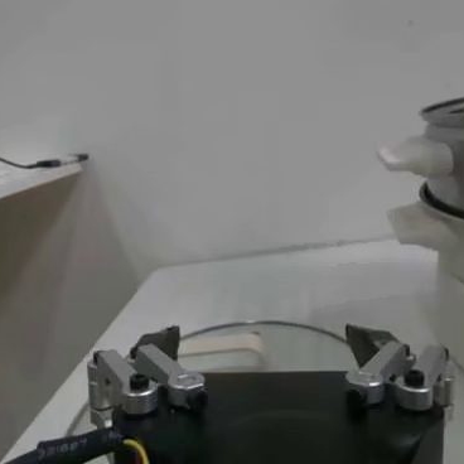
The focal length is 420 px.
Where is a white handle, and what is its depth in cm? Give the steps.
Location: (421, 156)
Endpoints: (378, 156), (452, 156)
Apparent size = 452 - 378 = 74 px
Physical size ≈ 5.4 cm
Depth = focal length × physical size / apparent size = 420 × 5.4 / 74 = 30.6 cm
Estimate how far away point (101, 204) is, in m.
0.738
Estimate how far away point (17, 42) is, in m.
0.674
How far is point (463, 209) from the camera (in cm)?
30.0
